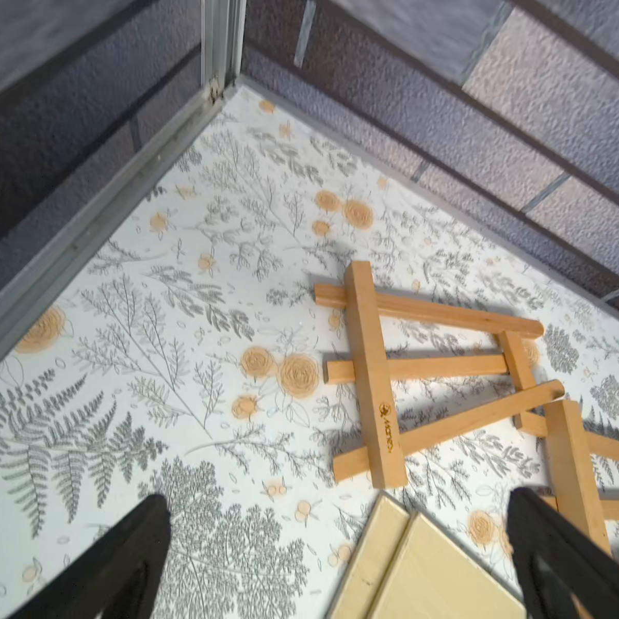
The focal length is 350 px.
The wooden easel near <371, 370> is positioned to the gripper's right.
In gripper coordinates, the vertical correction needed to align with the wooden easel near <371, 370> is 9.6 centimetres down.
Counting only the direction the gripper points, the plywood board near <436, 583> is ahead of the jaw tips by 10.4 centimetres.
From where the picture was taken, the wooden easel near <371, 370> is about 30.5 centimetres away.
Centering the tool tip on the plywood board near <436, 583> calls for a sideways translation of 8.9 centimetres to the right.
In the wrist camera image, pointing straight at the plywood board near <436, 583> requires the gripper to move down.
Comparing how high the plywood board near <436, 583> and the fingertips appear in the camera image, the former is lower.
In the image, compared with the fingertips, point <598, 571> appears lower.
